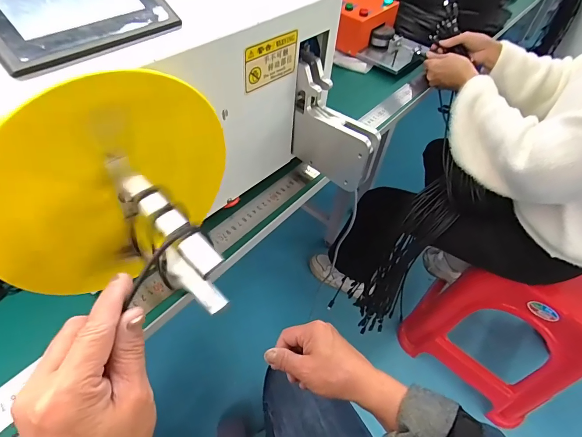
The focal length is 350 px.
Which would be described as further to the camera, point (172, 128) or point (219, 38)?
point (219, 38)

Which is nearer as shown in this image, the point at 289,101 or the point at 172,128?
the point at 172,128

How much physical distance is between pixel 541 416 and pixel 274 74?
5.792 feet

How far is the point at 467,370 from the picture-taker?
99.2cm

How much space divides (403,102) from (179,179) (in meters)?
0.560

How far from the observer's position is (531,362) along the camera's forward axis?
3.651 ft

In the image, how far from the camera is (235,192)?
0.485 metres

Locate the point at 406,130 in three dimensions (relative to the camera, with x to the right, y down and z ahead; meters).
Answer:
(0.378, -0.287, 1.137)

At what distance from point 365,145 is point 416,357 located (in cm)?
93.6

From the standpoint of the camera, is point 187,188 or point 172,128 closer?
point 172,128

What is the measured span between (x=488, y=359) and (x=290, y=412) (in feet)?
3.218

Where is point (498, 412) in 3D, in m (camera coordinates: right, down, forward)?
(0.577, 0.539, 0.968)

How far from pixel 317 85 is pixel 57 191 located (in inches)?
12.29

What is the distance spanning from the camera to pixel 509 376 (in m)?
1.189

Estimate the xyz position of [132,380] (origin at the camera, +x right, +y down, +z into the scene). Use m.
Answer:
(-0.089, 0.091, 0.196)

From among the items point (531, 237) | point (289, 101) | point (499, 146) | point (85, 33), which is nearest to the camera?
point (85, 33)

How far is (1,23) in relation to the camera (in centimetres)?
24.3

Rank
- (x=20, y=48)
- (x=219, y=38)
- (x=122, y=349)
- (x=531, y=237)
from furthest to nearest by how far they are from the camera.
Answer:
(x=531, y=237)
(x=219, y=38)
(x=20, y=48)
(x=122, y=349)

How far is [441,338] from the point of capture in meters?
1.018

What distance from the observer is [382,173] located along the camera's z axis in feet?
4.162

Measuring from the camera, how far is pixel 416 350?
1.113 metres

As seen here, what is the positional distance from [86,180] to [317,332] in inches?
9.90

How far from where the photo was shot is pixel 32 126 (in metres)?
0.199
